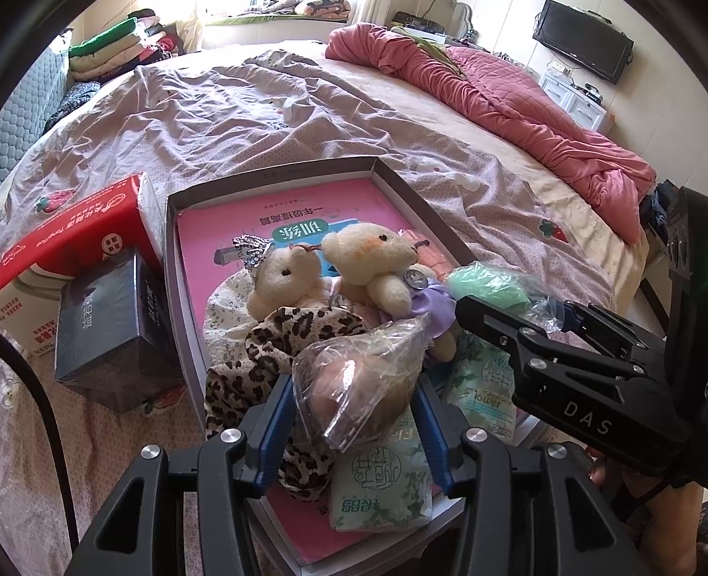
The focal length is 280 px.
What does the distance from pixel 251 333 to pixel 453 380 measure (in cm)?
12.4

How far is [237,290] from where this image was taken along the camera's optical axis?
0.591 feet

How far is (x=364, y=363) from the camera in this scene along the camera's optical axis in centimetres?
9.6

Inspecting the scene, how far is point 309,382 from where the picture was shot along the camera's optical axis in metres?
0.100

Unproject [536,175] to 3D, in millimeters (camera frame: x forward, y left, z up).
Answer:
(490, -395, 252)

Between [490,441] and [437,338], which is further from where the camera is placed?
[437,338]

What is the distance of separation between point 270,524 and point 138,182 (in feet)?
0.778

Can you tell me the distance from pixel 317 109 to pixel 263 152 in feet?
0.520

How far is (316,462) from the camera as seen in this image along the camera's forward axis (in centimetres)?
11.2

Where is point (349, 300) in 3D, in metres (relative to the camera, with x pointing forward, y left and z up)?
(0.162, 0.002, -0.007)

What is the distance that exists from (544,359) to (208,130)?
0.509m

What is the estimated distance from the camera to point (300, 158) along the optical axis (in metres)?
0.320

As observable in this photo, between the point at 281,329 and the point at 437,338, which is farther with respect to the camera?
the point at 437,338

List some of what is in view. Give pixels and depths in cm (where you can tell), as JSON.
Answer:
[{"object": "bagged tan toy", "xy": [359, 387], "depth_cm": 9.0}, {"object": "grey tray", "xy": [387, 174], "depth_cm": 29.1}, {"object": "bed", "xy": [267, 109], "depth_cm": 43.1}, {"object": "book", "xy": [211, 262], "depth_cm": 20.7}, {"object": "tissue pack", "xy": [77, 229]}, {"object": "carton", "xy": [110, 331]}]

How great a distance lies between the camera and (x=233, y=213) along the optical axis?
24.0cm

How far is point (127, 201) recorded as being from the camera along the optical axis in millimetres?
137

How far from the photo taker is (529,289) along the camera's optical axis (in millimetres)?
151

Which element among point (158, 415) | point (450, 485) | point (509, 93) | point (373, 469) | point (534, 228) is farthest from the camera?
point (509, 93)
